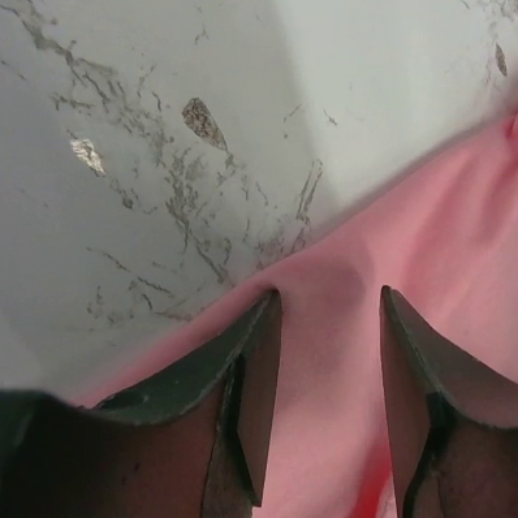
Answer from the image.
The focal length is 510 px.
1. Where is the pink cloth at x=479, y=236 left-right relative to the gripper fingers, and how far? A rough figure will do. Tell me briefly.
6 centimeters right.
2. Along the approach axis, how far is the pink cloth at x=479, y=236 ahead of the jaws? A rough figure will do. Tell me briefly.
4 centimeters from the fingertips.
